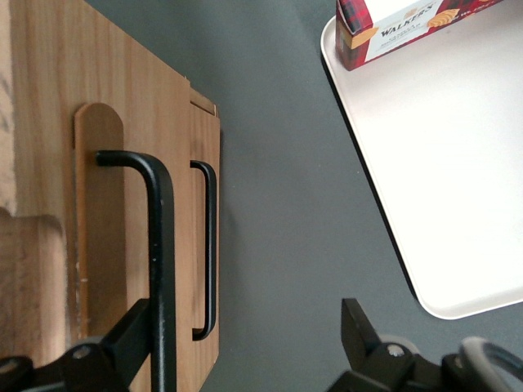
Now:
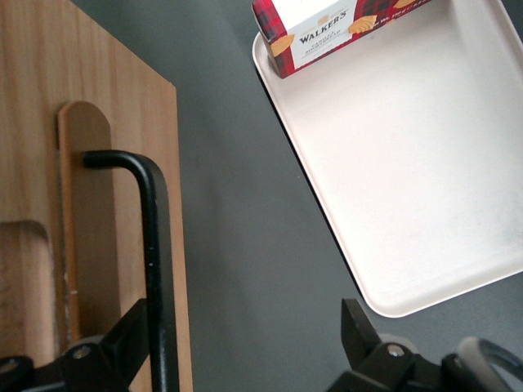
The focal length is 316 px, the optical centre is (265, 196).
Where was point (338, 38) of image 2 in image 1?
[415, 32]
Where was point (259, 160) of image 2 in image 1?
[319, 153]
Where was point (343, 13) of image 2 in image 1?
[430, 6]
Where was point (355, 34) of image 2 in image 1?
[432, 28]
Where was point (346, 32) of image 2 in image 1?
[425, 25]
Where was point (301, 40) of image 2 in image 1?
[383, 33]
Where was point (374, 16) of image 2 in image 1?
[457, 10]
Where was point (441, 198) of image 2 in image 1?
[507, 202]
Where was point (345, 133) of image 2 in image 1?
[410, 130]
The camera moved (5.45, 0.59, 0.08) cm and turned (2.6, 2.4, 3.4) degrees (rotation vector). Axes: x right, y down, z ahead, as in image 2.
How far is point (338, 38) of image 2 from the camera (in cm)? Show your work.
Same point in image 1: (415, 32)
Lens distortion: small
With the camera's turn undone = (415, 32) rotated by (-2.6, -2.4, -3.4) degrees = (387, 45)
Disparity in x = 387 - 338 = 49 px
Pixels from centre = 387 - 265 = 122 px
Depth = (focal length × move right - pixels from centre × move ahead) / disparity = (316 × 5.45 - 122 × 0.08) / 49 = (1722.2 - 9.76) / 49 = 1712.44 / 49 = 34.9 cm
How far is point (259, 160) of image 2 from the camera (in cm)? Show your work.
Same point in image 1: (319, 153)
Lens distortion: small
With the camera's turn undone = (319, 153) rotated by (-2.6, -2.4, -3.4) degrees = (303, 165)
Disparity in x = 303 - 259 = 44 px
Pixels from centre = 303 - 265 = 38 px
Depth = (focal length × move right - pixels from centre × move ahead) / disparity = (316 × 5.45 - 38 × 0.08) / 44 = (1722.2 - 3.04) / 44 = 1719.16 / 44 = 39.1 cm
